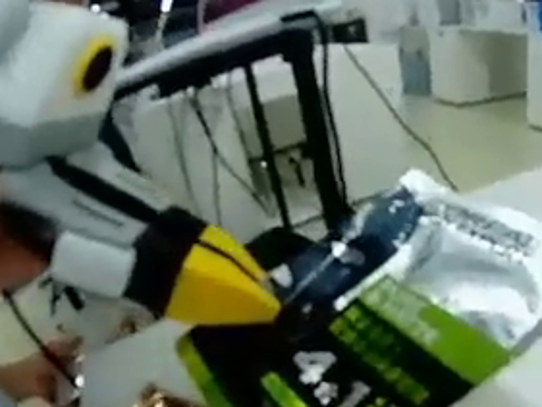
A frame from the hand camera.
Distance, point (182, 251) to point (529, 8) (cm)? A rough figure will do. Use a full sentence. The distance separating point (182, 251) and point (529, 8) is roughly 299 centimeters.
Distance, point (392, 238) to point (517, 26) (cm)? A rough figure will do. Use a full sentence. The distance separating point (392, 238) and point (517, 26) is roughly 298 centimeters.
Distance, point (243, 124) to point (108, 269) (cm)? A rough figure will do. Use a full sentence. The distance separating point (243, 124) and point (108, 269) is roughly 157 centimeters.
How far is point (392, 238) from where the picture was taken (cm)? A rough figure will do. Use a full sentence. In this image, the depth of point (392, 238) is roughly 17 centimeters.
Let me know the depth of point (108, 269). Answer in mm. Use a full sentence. In camera coordinates, point (108, 269) has a depth of 139 millimeters.
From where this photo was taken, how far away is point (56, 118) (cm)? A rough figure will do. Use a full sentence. Relative to the camera, point (56, 118) sits at a depth of 15 centimeters.
